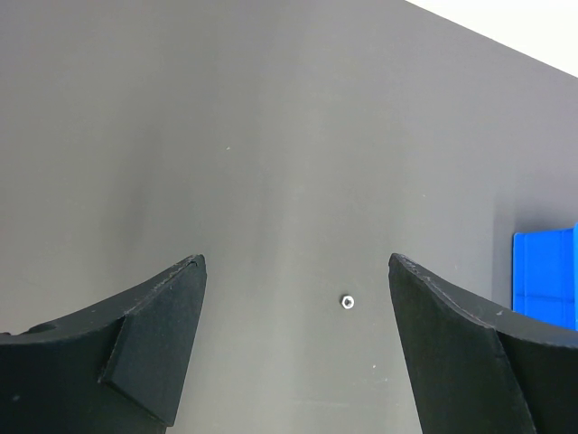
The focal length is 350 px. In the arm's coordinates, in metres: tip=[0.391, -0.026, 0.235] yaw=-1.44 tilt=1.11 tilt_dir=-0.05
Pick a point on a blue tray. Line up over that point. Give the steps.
Blue tray: pixel (545, 271)
Where the gripper would land: (223, 280)
Offset right in the image: about 0.385 m
Offset up in the image: about 0.013 m
Image right, in the arm's axes = (cos(yaw), sin(yaw)) = (cos(-1.44), sin(-1.44)) = (0.130, -0.991)
Image up, in the arm's axes = (-sin(yaw), cos(yaw)) = (0.991, 0.130)
Move = offset right * image right + offset up * image up = 0.385 * (0.130, -0.991) + 0.013 * (0.991, 0.130) = (0.063, -0.380) m
Goal = tip + move = (0.391, -0.026) + (0.063, -0.380) = (0.454, -0.406) m
Distance to move = sqrt(0.063^2 + (-0.380)^2) = 0.385 m
Lined up to begin with (within 0.02 m)? 0.385 >= 0.02, so no
